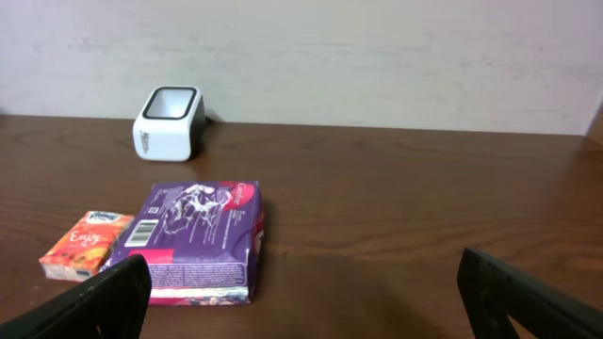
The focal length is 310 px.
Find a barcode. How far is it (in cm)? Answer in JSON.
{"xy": [138, 238], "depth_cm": 25.8}
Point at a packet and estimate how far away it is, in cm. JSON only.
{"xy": [72, 262], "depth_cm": 26.8}
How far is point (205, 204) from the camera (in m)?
0.30
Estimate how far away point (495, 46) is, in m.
0.52
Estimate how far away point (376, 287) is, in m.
0.29
